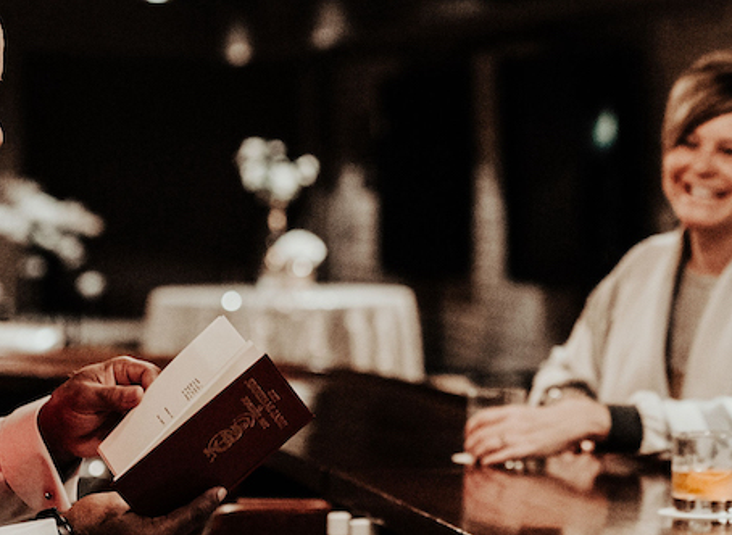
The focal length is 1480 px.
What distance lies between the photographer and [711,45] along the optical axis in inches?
292

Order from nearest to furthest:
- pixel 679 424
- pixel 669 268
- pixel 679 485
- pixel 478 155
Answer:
pixel 679 485
pixel 679 424
pixel 669 268
pixel 478 155

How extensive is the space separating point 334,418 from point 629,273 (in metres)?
0.70

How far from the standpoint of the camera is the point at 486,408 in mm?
2605

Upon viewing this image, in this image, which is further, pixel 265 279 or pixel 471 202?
pixel 471 202

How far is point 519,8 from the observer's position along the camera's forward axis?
8.14m

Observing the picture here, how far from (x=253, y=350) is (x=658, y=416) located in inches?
40.7

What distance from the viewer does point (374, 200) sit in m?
12.0

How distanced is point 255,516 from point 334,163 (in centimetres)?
1028

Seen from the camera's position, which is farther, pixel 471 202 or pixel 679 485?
pixel 471 202

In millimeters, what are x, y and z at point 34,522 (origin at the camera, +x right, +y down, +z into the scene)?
(-368, 283, 1652)

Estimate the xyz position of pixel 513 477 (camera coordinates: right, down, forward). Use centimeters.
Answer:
(24, 34, 240)

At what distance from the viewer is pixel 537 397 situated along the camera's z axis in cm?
289

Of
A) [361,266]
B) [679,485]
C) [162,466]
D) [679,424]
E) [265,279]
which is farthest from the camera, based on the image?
[361,266]

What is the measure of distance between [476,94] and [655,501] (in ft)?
25.9

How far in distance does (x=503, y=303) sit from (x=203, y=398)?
8.05 meters

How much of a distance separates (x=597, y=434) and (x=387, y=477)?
0.39 meters

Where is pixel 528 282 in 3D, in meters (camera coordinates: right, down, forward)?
(0.99, 0.09, 9.04)

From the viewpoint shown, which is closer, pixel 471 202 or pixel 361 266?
pixel 471 202

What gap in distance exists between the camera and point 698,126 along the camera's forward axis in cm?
292

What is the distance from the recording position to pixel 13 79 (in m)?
12.5

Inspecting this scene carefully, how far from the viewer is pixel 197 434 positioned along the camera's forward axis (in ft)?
5.61

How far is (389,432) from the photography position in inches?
114
